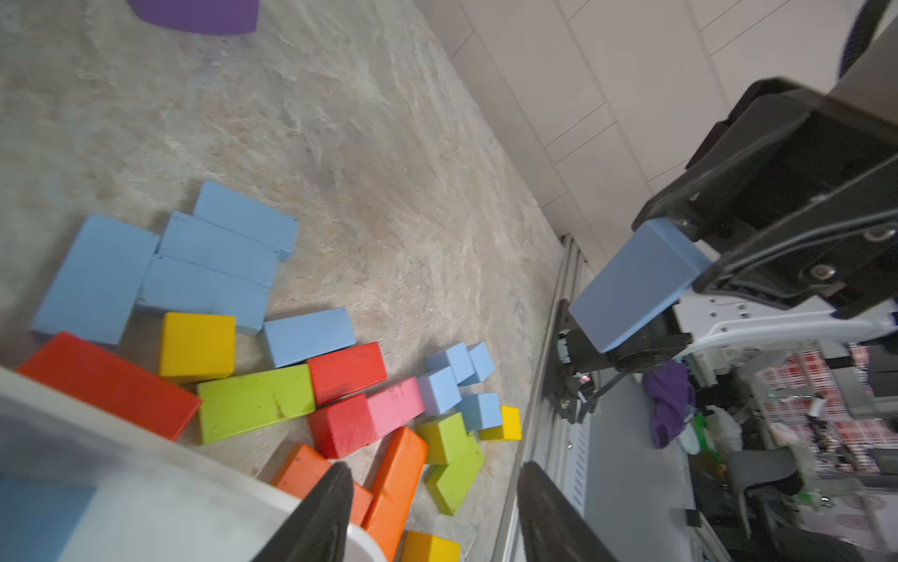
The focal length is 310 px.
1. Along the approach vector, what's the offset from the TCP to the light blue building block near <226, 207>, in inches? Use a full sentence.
Measured along the approach axis, the fingertips are short of the light blue building block near <226, 207> by 5.5 in.
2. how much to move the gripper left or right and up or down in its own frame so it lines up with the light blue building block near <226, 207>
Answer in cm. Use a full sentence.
To center the light blue building block near <226, 207> on the tool axis, the gripper moves 13.4 cm left and 4.5 cm up.
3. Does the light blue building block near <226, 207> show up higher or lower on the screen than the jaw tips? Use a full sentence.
The light blue building block near <226, 207> is higher in the frame.
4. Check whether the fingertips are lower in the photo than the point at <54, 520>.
No.
